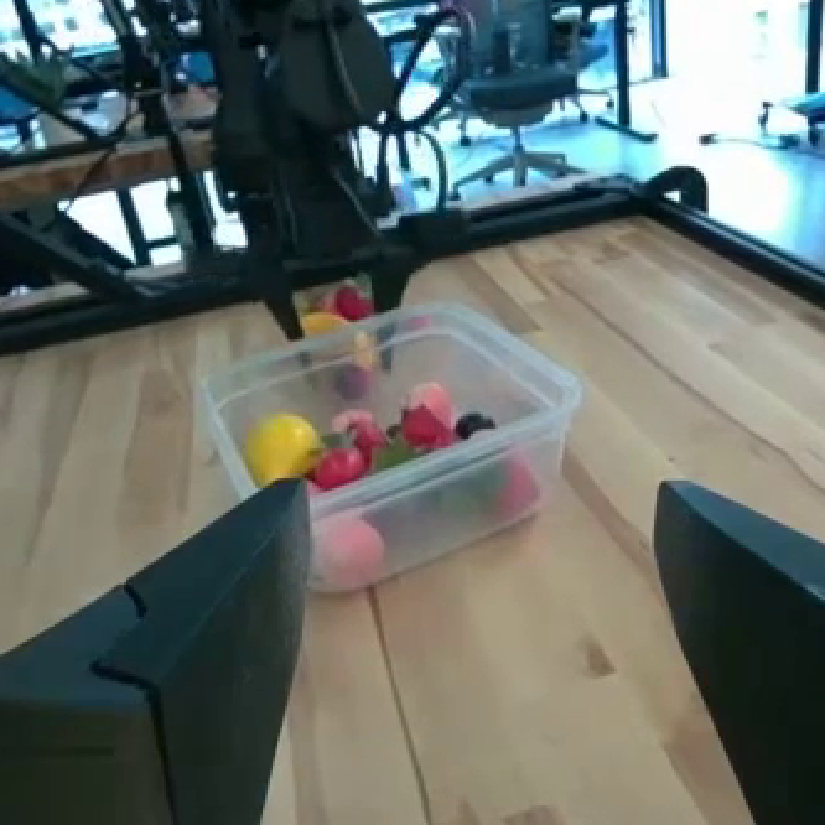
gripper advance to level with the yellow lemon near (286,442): 293 mm
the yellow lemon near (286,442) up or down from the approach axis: Down
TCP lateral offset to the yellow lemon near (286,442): Left: 86 mm
